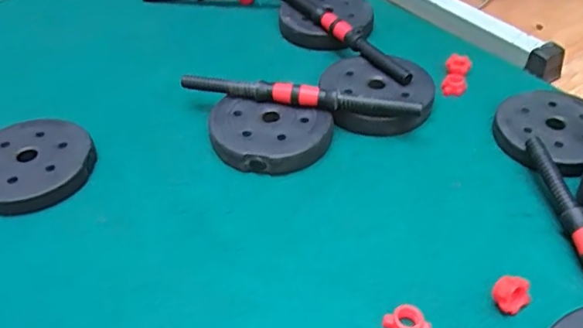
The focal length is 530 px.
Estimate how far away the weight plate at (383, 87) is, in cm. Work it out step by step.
Edges: (318, 84), (434, 84)
Physical size ~ 19.7 cm
Apparent size = 434 - 318 = 116 px
Depth = focal length * physical size / apparent size = 530 * 19.7 / 116 = 90.0 cm
